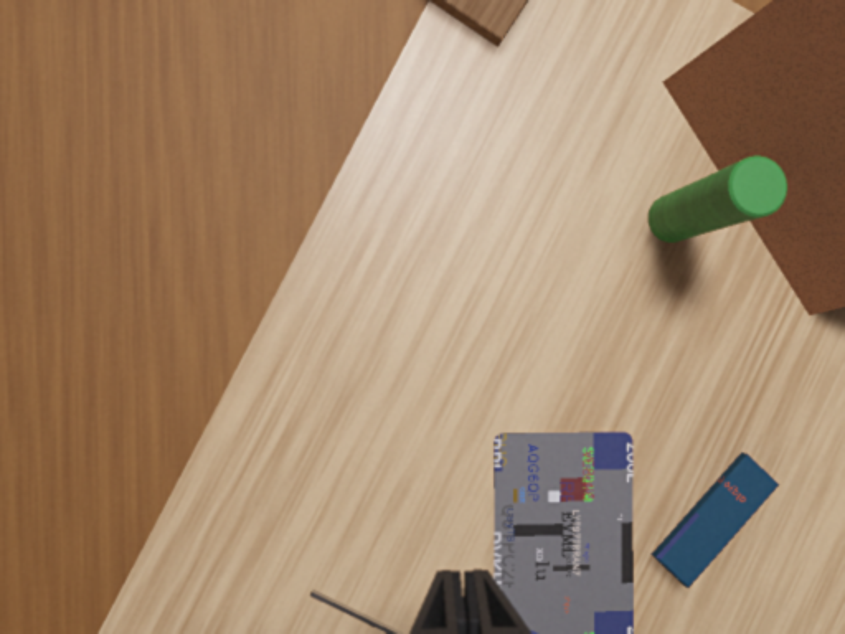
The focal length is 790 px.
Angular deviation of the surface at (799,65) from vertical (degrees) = 20
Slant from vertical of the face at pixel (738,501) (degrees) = 90
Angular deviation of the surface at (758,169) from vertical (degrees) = 90
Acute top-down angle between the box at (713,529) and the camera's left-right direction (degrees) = 46
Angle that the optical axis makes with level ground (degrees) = 85
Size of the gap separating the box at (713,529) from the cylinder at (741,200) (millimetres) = 86
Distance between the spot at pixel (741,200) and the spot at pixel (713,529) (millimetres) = 131
